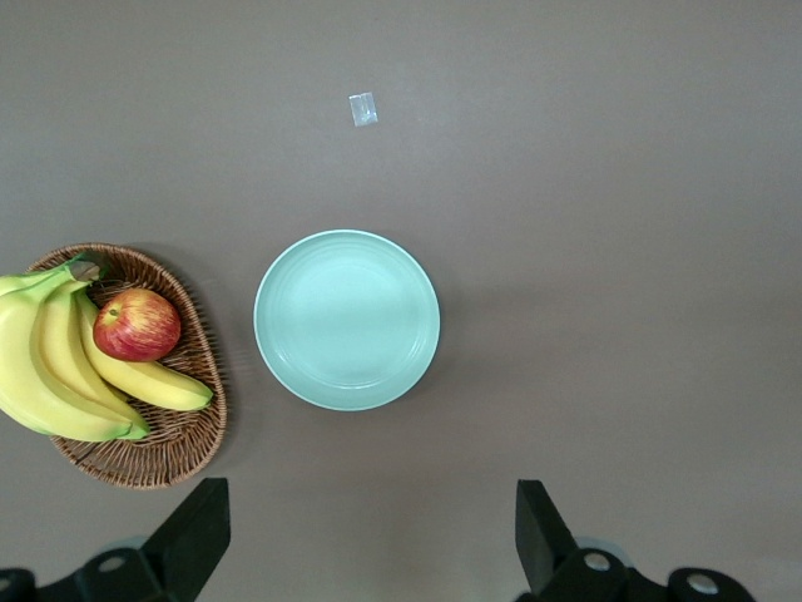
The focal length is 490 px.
Operator: If the image centre were the origin and the x-axis pointed left, would the wicker basket at 182,442's x value be positive or negative?
Robot: Positive.
Operator: Which side of the image has the wicker basket at 182,442 in it, left or right?
Robot: Left.
